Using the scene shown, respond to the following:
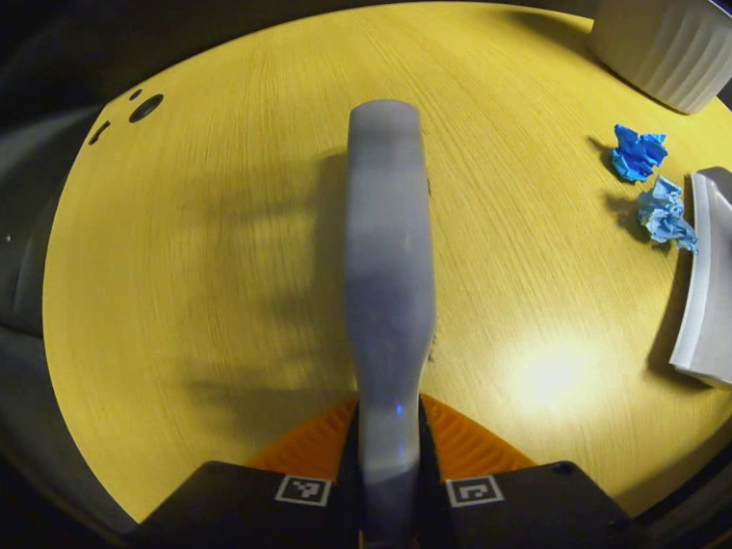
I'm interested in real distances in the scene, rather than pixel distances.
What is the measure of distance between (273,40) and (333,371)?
0.429 meters

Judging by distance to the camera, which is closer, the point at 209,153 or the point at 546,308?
the point at 546,308

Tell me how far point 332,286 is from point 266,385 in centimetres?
7.9

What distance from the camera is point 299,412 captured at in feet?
0.516

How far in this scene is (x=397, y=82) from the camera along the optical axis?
22.0 cm

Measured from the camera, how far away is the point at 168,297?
7.50 inches

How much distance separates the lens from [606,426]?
126 millimetres

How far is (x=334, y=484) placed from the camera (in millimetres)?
69

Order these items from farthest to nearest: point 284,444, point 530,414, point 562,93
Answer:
point 562,93 → point 530,414 → point 284,444

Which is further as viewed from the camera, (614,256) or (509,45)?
(509,45)

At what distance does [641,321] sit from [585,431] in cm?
8.9

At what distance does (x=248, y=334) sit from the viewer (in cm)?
17.5

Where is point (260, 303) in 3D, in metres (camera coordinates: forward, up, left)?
(0.179, -0.021, 0.064)

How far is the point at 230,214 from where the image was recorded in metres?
0.200

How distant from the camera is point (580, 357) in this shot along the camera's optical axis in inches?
5.63

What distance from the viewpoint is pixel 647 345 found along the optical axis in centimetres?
13.3

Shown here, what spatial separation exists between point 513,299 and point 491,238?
43 millimetres

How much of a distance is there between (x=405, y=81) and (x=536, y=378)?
0.909ft

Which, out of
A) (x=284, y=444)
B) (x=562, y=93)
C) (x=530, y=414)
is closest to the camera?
(x=284, y=444)

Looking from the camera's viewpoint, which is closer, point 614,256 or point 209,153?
point 614,256

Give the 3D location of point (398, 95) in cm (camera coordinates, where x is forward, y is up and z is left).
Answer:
(21.3, 16.7, -2.4)

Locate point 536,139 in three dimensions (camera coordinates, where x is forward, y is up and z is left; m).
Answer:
(0.183, 0.115, -0.126)

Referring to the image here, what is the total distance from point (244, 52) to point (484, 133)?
332 mm
